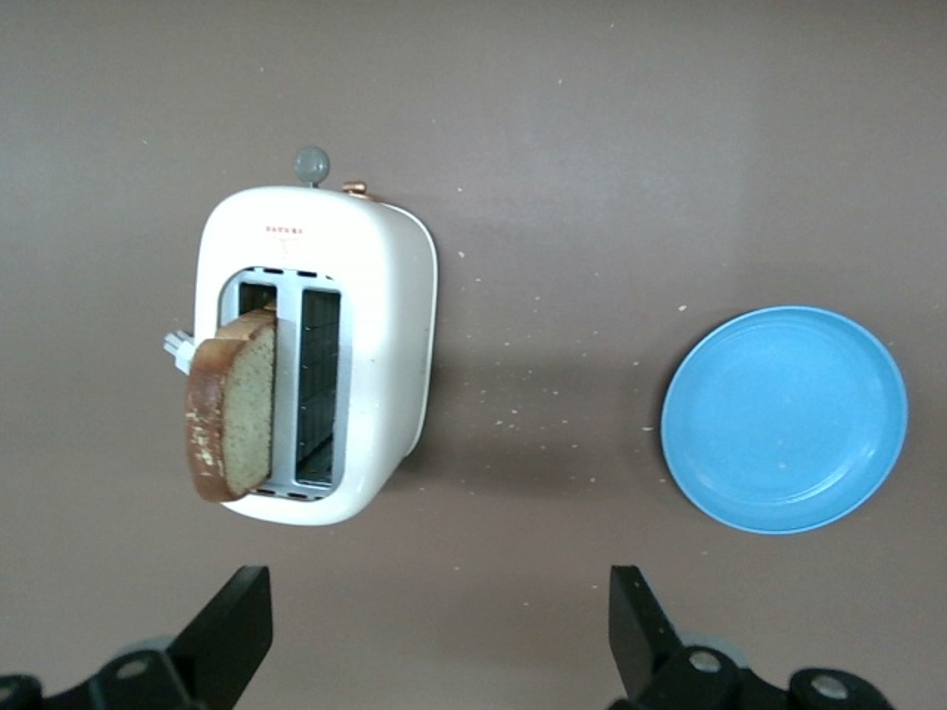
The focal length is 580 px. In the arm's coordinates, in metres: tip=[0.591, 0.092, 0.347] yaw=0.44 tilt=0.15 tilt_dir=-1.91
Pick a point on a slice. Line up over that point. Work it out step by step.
Slice: at (228, 410)
Spot straight below the gripper: (509, 354)
Gap right in the picture ≈ -0.139 m
Gap up in the picture ≈ 0.009 m, ignoring height (the point only appears below the landing spot because of the viewpoint)
Picture right, in the arm's axes = (cos(yaw), sin(yaw)) = (cos(0.44), sin(0.44)) = (0.905, 0.426)
Picture up, in the arm's axes = (-sin(yaw), cos(yaw)) = (-0.426, 0.905)
Move = gap right · picture right + gap up · picture up = -0.139 · (0.905, 0.426) + 0.009 · (-0.426, 0.905) = (-0.130, -0.051) m
Goal = tip + move = (0.591, 0.092) + (-0.130, -0.051) = (0.461, 0.041) m
Length of the move = √((-0.130)² + (-0.051)²) = 0.140 m
Lined up already (within 0.02 m)? 0.140 ≥ 0.02, so no
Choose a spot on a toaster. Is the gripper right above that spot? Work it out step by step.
Toaster: at (344, 262)
Spot straight below the gripper: (509, 354)
Gap right in the picture ≈ -0.090 m
Gap up in the picture ≈ 0.086 m
Picture right, in the arm's axes = (cos(yaw), sin(yaw)) = (cos(0.44), sin(0.44)) = (0.905, 0.426)
Picture up, in the arm's axes = (-sin(yaw), cos(yaw)) = (-0.426, 0.905)
Move = gap right · picture right + gap up · picture up = -0.090 · (0.905, 0.426) + 0.086 · (-0.426, 0.905) = (-0.118, 0.039) m
Goal = tip + move = (0.591, 0.092) + (-0.118, 0.039) = (0.473, 0.131) m
Length of the move = √((-0.118)² + 0.039²) = 0.124 m
Lined up (within 0.02 m)? 0.124 ≥ 0.02, so no
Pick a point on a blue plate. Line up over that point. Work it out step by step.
Blue plate: at (784, 422)
Spot straight below the gripper: (509, 354)
Gap right in the picture ≈ 0.239 m
Gap up in the picture ≈ -0.060 m
Picture right, in the arm's axes = (cos(yaw), sin(yaw)) = (cos(0.44), sin(0.44)) = (0.905, 0.426)
Picture up, in the arm's axes = (-sin(yaw), cos(yaw)) = (-0.426, 0.905)
Move = gap right · picture right + gap up · picture up = 0.239 · (0.905, 0.426) + (-0.060) · (-0.426, 0.905) = (0.242, 0.048) m
Goal = tip + move = (0.591, 0.092) + (0.242, 0.048) = (0.833, 0.140) m
Length of the move = √(0.242² + 0.048²) = 0.247 m
Lined up already (within 0.02 m)? 0.247 ≥ 0.02, so no
